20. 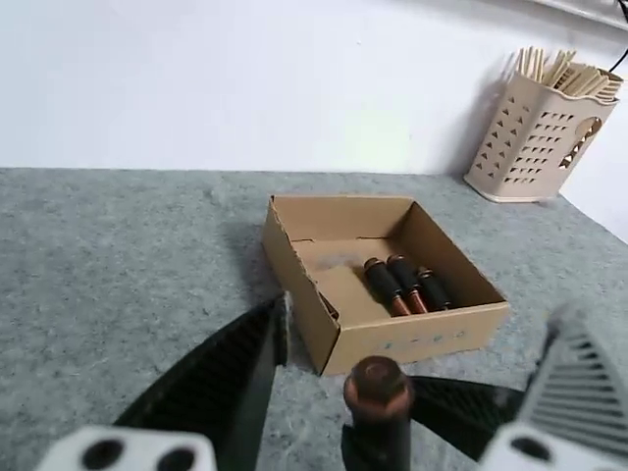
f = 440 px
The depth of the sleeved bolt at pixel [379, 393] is 12.8 cm.
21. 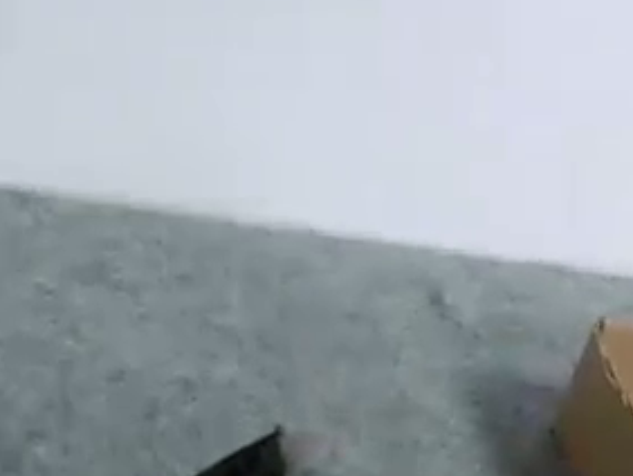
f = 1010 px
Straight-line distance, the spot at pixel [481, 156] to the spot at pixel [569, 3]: 7.8 cm.
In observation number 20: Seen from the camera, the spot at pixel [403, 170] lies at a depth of 62.0 cm.
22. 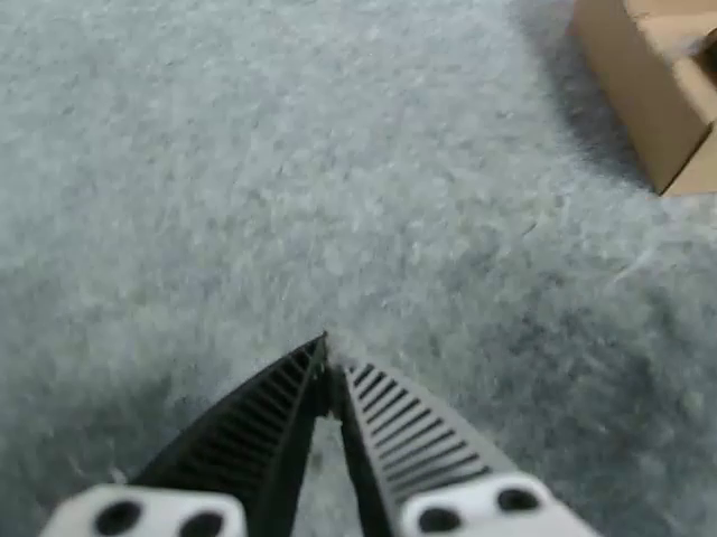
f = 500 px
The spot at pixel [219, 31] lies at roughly 33.5 cm from the camera.
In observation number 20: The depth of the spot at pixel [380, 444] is 13.2 cm.
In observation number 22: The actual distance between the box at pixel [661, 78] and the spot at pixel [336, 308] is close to 19.1 cm.
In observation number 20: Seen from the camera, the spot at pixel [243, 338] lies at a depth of 11.0 cm.
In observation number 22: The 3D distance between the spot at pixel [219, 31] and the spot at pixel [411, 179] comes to 17.6 cm.
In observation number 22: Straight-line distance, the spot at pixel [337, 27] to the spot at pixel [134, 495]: 32.3 cm.
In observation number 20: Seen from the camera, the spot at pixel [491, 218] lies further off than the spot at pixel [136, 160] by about 12.2 cm.
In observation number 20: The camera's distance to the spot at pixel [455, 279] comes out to 39.6 cm.
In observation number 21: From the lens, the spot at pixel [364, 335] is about 42.0 cm away.
